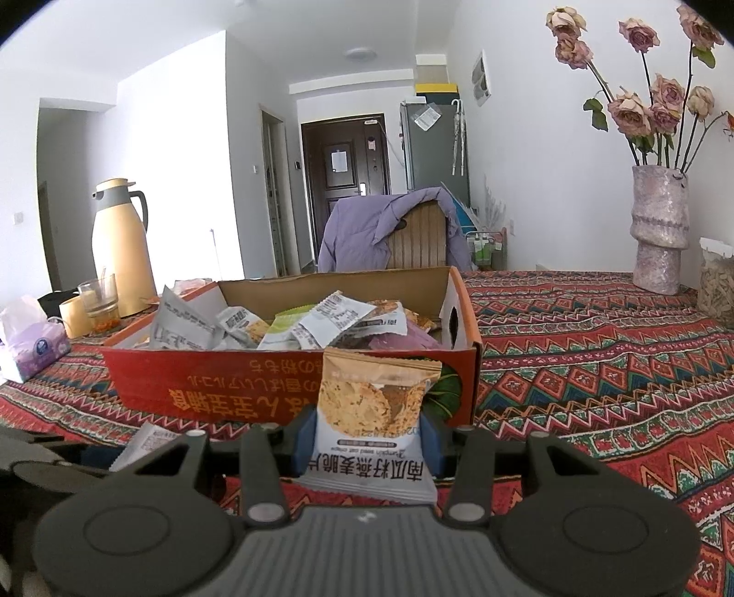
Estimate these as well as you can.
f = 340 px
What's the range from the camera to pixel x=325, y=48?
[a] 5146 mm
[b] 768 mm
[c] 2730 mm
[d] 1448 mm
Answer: c
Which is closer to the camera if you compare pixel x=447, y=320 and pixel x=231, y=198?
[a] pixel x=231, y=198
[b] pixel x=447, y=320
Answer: b
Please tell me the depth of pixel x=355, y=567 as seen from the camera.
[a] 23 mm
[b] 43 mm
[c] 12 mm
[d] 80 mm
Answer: b
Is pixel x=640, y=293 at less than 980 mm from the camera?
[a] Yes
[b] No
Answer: a
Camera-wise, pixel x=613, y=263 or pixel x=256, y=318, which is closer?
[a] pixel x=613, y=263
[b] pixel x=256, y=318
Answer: b
